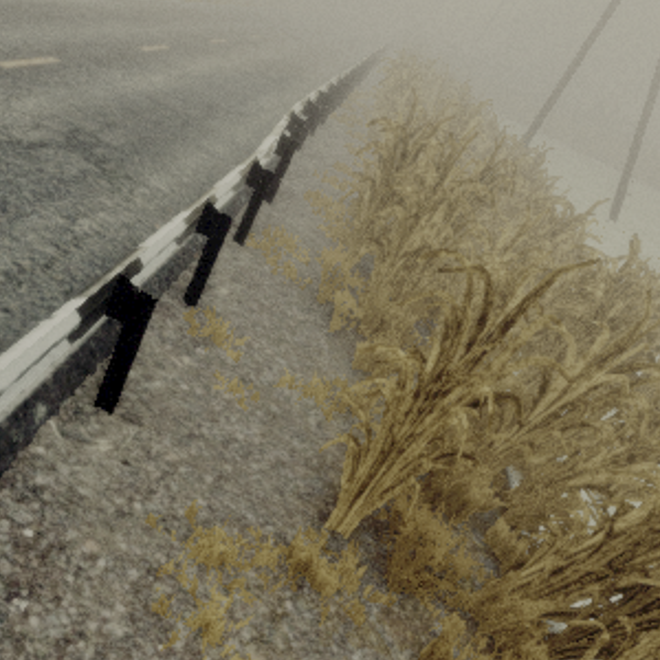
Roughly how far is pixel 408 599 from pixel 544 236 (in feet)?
26.3

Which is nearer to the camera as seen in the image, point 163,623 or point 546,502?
point 163,623

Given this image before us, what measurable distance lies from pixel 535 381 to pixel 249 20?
87.8 feet

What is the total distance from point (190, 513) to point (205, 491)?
1.00 ft

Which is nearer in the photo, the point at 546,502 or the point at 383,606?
the point at 383,606

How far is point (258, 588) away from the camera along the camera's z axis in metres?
3.83

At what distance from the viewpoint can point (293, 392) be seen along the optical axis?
5.83 metres

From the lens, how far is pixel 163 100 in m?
11.5

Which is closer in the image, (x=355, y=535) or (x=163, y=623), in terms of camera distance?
(x=163, y=623)

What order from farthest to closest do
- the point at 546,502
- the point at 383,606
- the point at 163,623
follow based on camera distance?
the point at 546,502 → the point at 383,606 → the point at 163,623

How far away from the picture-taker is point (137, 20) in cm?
1773

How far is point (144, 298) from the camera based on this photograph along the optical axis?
160 inches

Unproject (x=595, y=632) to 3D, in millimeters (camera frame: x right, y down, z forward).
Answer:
(1540, 1840, 4612)

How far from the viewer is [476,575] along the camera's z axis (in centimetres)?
495

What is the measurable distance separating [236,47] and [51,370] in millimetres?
18928

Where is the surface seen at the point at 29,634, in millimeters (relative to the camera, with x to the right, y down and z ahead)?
(-1339, 1357, 2899)

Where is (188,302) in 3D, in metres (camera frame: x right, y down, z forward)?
(-1.31, -0.25, 6.22)

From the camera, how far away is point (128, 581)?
3412 millimetres

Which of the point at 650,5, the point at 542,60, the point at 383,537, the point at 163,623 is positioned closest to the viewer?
the point at 163,623
